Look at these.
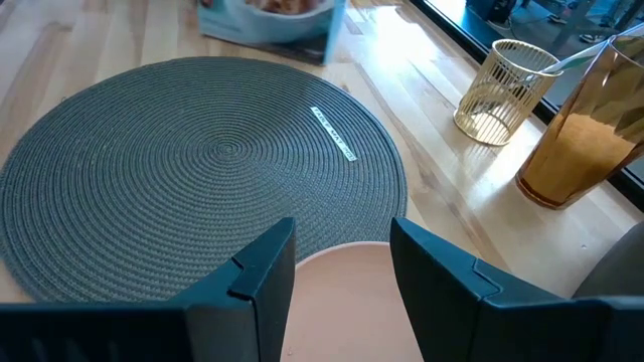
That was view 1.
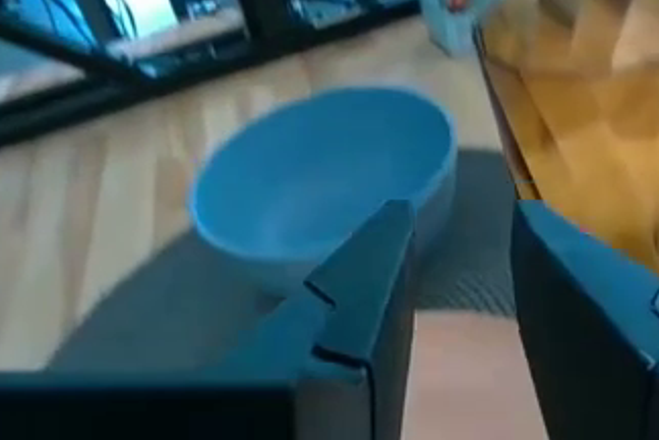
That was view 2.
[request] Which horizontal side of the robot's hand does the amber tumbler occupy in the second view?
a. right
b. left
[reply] a. right
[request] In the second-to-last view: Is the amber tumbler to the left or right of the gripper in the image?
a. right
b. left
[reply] a. right
